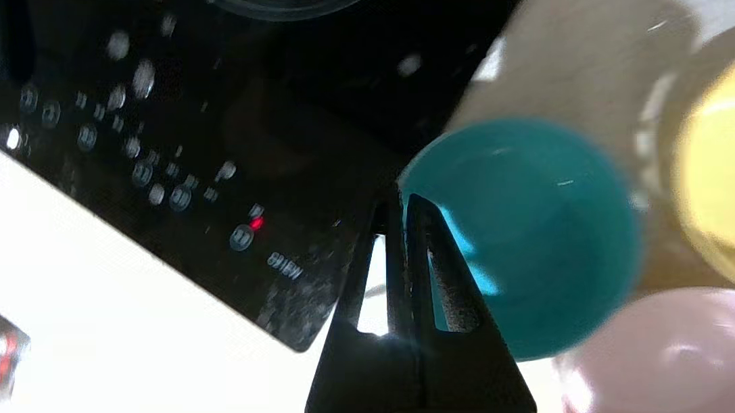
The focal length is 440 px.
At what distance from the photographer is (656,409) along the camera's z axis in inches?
9.37

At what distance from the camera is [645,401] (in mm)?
239

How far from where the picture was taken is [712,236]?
0.219 m

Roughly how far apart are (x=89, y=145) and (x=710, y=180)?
13.51 inches

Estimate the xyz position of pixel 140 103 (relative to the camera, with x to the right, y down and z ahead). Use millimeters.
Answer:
(-134, -60, 257)

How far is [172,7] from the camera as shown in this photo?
0.247 metres

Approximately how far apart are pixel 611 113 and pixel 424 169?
9.9cm

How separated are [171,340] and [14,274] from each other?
115mm

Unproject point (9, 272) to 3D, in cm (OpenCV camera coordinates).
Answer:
(-23.4, 4.3, 27.8)

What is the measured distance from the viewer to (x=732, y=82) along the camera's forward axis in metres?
0.217

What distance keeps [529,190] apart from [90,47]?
0.265 metres

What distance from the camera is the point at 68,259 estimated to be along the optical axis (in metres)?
0.273

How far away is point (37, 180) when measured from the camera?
27.0 cm

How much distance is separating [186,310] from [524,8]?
255mm

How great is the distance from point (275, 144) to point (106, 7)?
128mm

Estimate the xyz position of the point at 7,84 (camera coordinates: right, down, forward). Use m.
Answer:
(-0.223, -0.076, 0.267)

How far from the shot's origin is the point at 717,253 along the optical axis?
0.694ft

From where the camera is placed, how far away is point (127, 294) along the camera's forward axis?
270 mm
